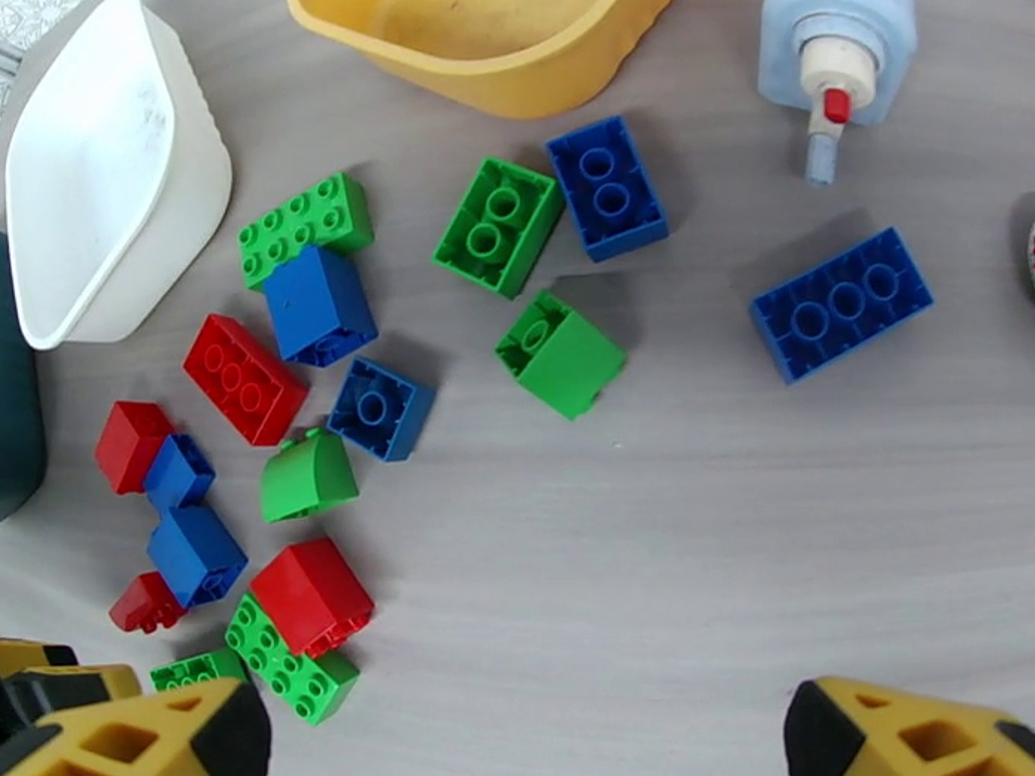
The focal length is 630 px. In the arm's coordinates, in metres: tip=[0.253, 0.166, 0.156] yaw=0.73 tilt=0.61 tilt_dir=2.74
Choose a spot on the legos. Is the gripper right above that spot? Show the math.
Legos: pixel (247, 379)
Spot straight below the gripper: (658, 571)
Offset right in the image: about -0.174 m
Offset up in the image: about 0.078 m
Image right, in the arm's axes = (cos(yaw), sin(yaw)) = (cos(0.73), sin(0.73)) = (0.745, 0.667)
Image up, in the arm's axes = (-sin(yaw), cos(yaw)) = (-0.667, 0.745)
Move = offset right * image right + offset up * image up = -0.174 * (0.745, 0.667) + 0.078 * (-0.667, 0.745) = (-0.182, -0.058) m
New position = tip + move = (0.253, 0.166) + (-0.182, -0.058) = (0.071, 0.108) m
Length of the move = sqrt((-0.182)^2 + (-0.058)^2) = 0.191 m
Lined up (within 0.02 m)? 0.191 >= 0.02, so no
